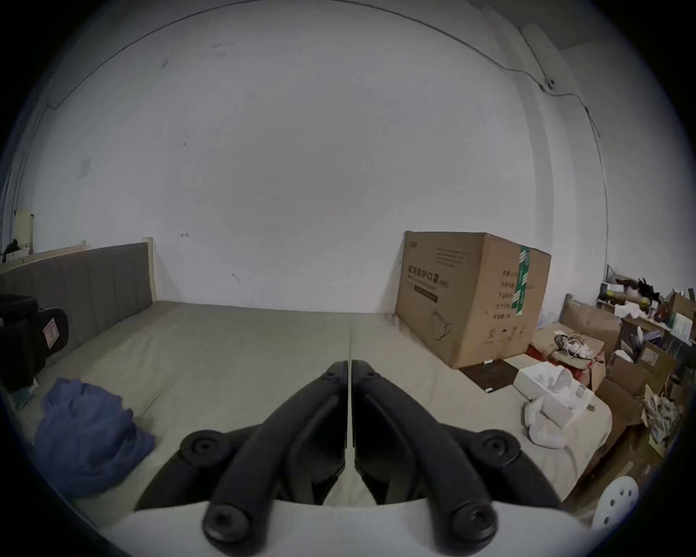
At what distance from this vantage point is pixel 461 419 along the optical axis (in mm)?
397

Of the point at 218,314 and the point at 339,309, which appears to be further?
the point at 339,309

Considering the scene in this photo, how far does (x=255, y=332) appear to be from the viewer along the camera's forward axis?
0.777m

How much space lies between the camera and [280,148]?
0.893m

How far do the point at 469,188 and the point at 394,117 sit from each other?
63.7 cm

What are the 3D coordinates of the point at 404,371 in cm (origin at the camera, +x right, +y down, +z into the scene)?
(18.6, 30.7, 62.0)

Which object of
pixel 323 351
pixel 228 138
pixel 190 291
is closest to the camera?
pixel 323 351

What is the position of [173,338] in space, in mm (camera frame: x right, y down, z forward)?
(-673, 229, 583)

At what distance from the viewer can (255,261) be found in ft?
3.282

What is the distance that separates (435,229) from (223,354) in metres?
1.203

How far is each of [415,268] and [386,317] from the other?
0.319m

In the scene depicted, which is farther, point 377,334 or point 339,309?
point 339,309

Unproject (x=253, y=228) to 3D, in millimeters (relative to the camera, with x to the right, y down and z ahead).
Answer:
(-480, -257, 963)

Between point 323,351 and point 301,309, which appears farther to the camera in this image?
point 301,309

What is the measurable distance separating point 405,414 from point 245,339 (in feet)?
2.602

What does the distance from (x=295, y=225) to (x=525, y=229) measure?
171.3cm

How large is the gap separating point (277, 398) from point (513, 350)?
3.123 feet

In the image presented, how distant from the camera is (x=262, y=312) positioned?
0.999 meters

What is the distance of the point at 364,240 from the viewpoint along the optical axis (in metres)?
1.081

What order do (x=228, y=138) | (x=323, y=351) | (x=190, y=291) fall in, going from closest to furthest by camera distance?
(x=323, y=351) < (x=228, y=138) < (x=190, y=291)

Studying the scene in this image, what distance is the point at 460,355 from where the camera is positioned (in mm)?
633

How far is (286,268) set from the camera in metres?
1.038

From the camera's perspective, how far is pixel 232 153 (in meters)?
0.849
